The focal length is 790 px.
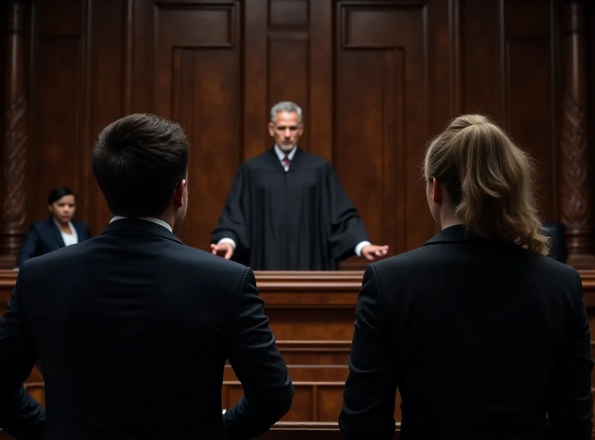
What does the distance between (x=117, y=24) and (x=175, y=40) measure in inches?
20.2

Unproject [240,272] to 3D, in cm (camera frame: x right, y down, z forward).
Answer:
(-10, 10, 144)

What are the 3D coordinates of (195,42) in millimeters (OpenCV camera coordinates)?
(-881, -1539, 6820)

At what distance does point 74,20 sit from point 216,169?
1790 millimetres

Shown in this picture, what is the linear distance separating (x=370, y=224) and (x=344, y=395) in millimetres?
5333

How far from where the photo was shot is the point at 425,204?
22.2 feet

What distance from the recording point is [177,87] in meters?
6.80

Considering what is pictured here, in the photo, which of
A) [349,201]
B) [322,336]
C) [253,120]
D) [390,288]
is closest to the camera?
[390,288]

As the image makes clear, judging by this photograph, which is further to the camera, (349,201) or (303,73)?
(303,73)

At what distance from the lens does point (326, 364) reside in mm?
3482

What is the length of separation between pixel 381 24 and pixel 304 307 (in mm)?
3983

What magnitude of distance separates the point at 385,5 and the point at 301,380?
170 inches

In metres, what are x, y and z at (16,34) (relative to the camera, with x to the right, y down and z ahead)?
(-2.33, -1.54, 6.51)

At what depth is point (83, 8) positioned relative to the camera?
678 centimetres

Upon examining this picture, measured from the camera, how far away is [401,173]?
6785 mm

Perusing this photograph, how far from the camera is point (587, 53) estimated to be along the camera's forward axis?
6.67m

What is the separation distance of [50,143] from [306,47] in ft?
7.72

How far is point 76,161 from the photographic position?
22.2ft

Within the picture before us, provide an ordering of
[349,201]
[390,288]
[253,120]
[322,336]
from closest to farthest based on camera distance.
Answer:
[390,288]
[322,336]
[349,201]
[253,120]

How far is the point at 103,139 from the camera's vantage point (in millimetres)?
1478

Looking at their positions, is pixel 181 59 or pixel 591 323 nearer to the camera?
pixel 591 323

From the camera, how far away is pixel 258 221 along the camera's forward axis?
18.6ft

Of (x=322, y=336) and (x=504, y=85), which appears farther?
(x=504, y=85)
